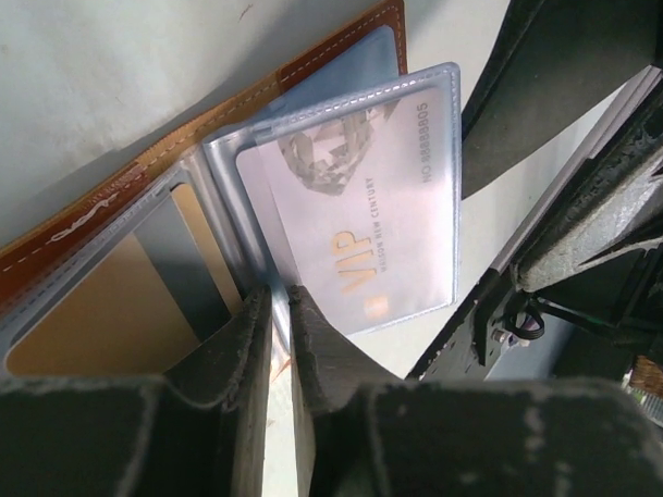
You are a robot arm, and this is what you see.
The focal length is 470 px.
What does the pale VIP card measure across in cm?
5.4
